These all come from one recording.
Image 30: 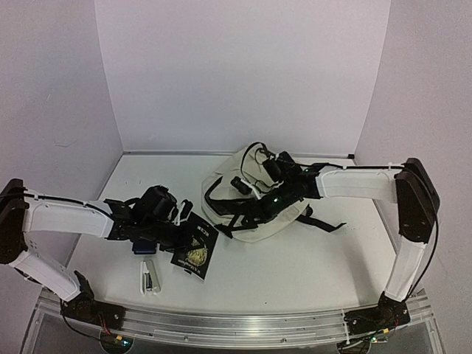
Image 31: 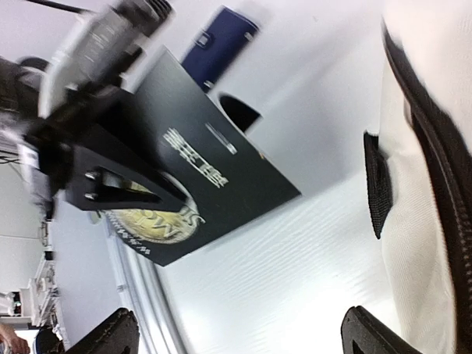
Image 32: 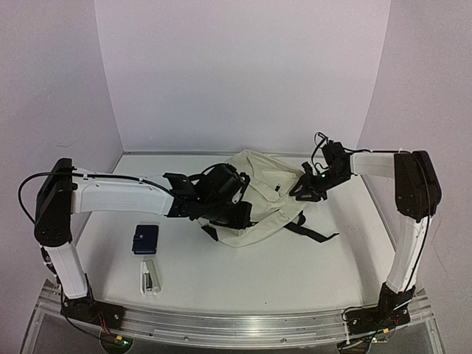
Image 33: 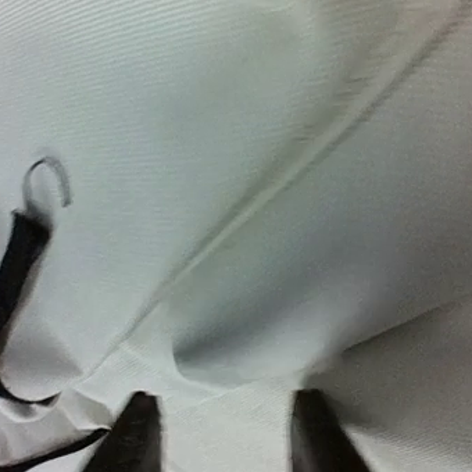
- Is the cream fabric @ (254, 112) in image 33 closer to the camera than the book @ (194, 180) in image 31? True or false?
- True
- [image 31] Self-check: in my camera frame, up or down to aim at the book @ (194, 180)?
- Up
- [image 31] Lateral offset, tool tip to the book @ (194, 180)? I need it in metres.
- Left: 0.031 m
